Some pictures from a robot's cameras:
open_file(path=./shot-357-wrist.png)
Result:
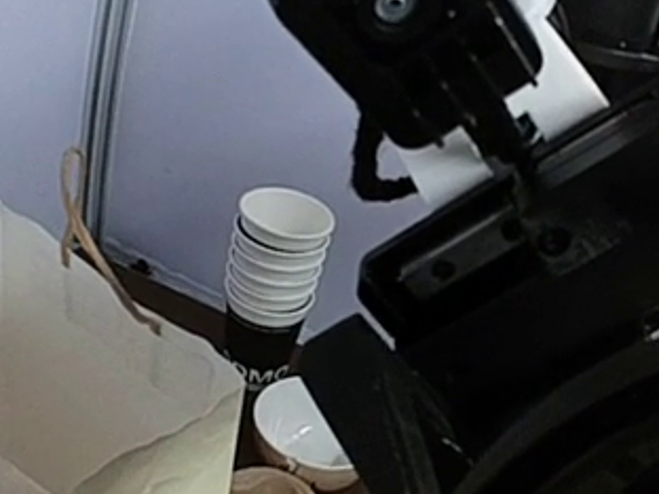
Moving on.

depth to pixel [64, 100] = 791 mm
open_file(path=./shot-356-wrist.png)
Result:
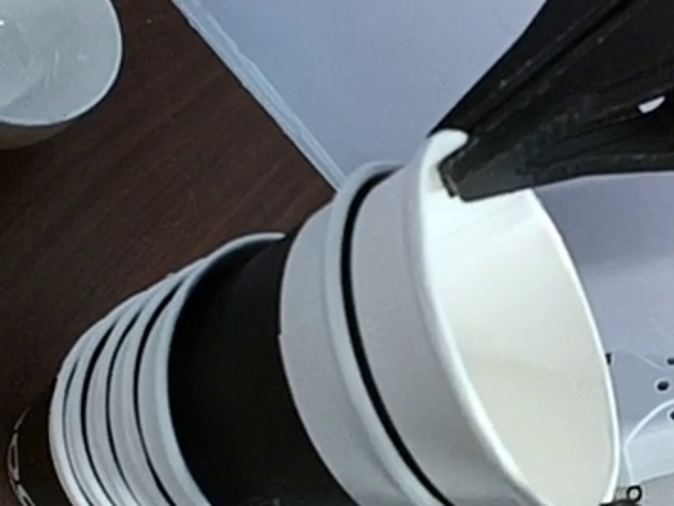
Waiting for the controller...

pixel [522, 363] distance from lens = 162 mm
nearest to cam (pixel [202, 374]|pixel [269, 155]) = Pixel [202, 374]
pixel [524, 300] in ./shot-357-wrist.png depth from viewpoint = 157 mm
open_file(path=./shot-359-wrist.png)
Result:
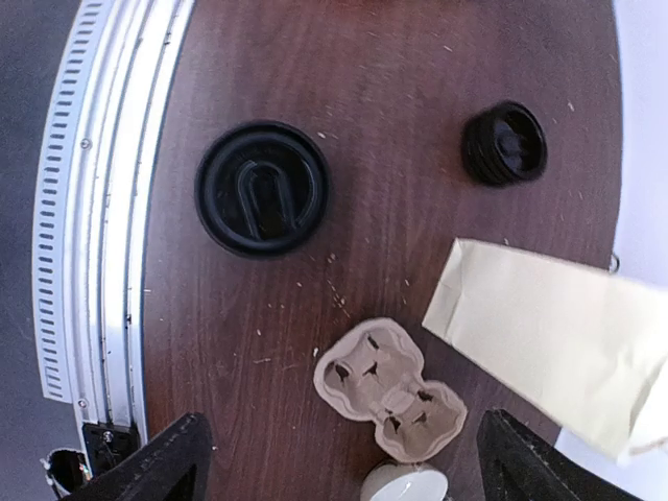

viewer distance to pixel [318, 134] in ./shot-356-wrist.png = 535 mm
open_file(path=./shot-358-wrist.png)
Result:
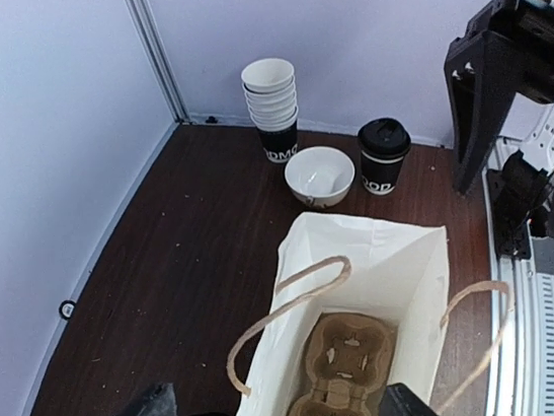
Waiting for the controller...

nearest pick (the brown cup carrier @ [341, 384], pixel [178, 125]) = The brown cup carrier @ [341, 384]
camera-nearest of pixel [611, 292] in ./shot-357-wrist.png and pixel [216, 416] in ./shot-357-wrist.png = Pixel [611, 292] in ./shot-357-wrist.png
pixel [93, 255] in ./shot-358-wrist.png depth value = 616 mm
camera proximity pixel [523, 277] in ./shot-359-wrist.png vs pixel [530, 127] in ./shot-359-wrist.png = Pixel [523, 277] in ./shot-359-wrist.png
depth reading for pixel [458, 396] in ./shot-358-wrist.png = 373 mm
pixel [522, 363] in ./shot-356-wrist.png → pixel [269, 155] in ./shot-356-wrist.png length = 313 mm
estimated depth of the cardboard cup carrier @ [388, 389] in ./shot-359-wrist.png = 355 mm
